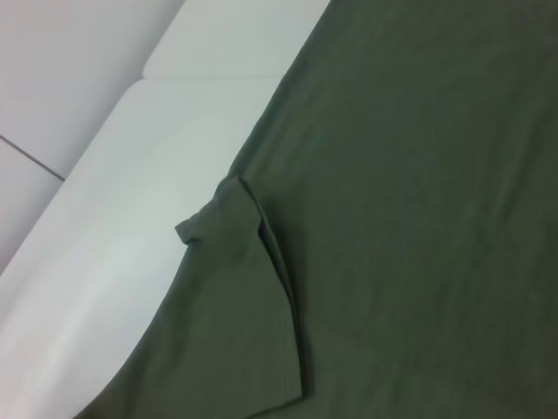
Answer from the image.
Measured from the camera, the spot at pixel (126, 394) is 48.4 centimetres away.
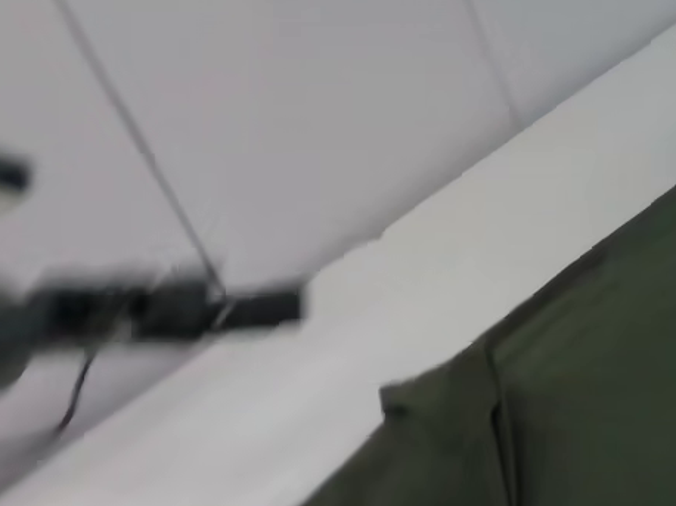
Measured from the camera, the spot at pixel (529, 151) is 90.3 centimetres away.
